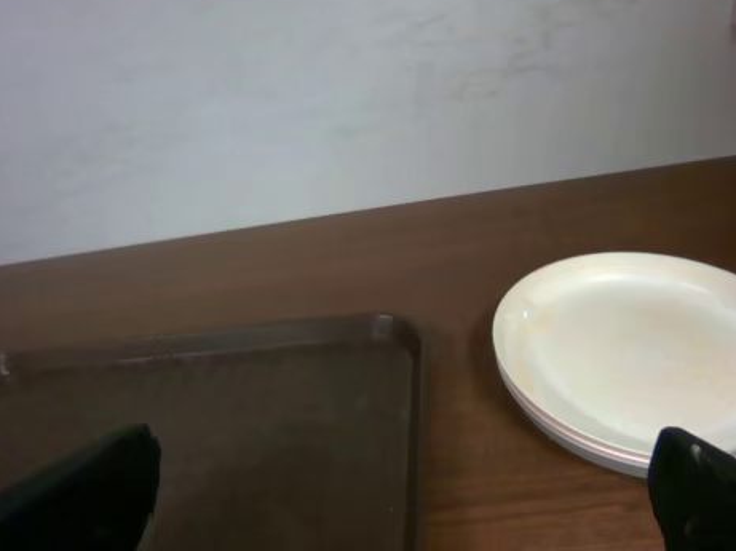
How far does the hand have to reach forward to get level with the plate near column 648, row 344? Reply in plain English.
The plate is 21.5 cm ahead.
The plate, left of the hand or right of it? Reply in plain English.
I'm going with right.
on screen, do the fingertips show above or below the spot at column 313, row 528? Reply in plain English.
The fingertips appear above the spot at column 313, row 528 in the photo.
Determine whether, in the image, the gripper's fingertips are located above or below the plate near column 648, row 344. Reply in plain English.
The gripper's fingertips appear below the plate near column 648, row 344 in the image.
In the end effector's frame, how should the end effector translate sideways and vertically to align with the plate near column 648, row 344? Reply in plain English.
Shift 16.1 cm right and 11.9 cm down.
